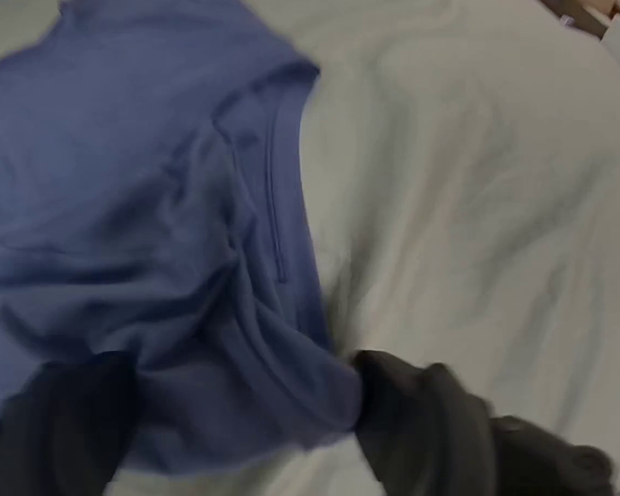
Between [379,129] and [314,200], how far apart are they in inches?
2.21

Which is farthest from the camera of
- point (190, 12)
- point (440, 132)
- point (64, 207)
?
point (190, 12)

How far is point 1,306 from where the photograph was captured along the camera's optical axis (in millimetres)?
101

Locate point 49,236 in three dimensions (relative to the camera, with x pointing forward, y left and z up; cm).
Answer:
(11.8, 13.0, 0.4)

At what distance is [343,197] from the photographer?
141mm

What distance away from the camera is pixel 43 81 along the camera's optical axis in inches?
6.12

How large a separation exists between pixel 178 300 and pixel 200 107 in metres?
0.10

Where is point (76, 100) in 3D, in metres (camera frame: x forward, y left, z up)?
(0.148, 0.152, 0.100)

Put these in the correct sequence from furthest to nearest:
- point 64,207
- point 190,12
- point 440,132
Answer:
point 190,12, point 440,132, point 64,207

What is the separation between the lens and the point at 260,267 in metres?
0.12

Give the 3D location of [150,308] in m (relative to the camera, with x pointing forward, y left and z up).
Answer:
(0.113, 0.064, -0.026)

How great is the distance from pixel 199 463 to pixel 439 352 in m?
0.10

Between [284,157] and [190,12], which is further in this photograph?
[190,12]

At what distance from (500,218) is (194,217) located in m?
0.15

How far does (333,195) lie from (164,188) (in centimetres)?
7.9

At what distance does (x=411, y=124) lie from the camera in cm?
15.9

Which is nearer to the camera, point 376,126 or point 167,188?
point 167,188

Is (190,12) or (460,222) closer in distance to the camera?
(460,222)

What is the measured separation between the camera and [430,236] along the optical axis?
0.449ft

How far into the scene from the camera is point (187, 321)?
11.0 cm

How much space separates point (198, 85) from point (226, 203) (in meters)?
0.08

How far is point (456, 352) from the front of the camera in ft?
0.40

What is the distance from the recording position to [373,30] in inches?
7.45
